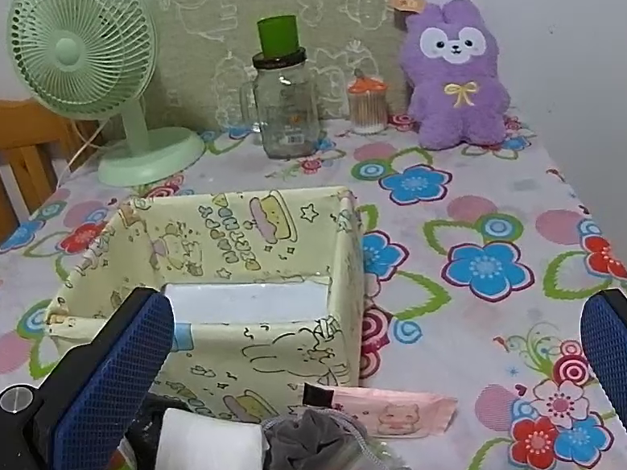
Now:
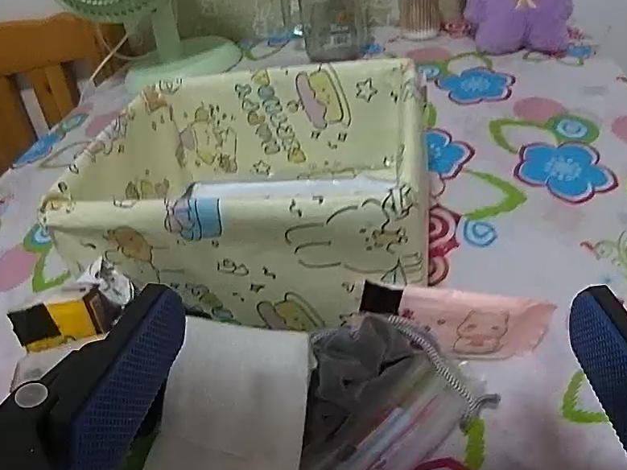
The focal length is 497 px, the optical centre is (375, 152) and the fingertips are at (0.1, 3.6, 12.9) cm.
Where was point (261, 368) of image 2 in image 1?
[228, 443]
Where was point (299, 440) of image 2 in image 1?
out of view
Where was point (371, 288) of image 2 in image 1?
[309, 388]
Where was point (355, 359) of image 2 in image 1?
[297, 443]
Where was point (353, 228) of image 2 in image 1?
[292, 347]
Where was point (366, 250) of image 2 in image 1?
[303, 362]
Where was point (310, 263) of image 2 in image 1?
[261, 370]
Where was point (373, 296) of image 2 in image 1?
[311, 394]
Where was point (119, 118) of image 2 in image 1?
[101, 233]
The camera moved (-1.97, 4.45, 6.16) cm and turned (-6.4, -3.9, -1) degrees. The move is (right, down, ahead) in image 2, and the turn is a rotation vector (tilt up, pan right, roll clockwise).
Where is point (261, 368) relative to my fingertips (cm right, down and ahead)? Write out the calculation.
Match in image 1: (228, 443)
Lens distortion: too large to triangulate
Depth: about 17.2 cm
Right of the camera: about -4.3 cm
Down from the camera: about 8.2 cm
Offset = (right, down, depth) - fingertips = (-4.3, 8.2, 17.2) - (0.1, 3.6, 12.9) = (-4.4, 4.6, 4.3) cm
Is that point where the fingertips would close? no
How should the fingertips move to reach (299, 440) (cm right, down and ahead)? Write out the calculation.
Match in image 1: out of view, so can't triangulate
Depth: about 15.9 cm
Right of the camera: about -2.8 cm
Down from the camera: about 10.6 cm
Offset = (right, down, depth) - fingertips = (-2.8, 10.6, 15.9) - (0.1, 3.6, 12.9) = (-2.9, 7.0, 3.0) cm
Is that point where the fingertips would close? no
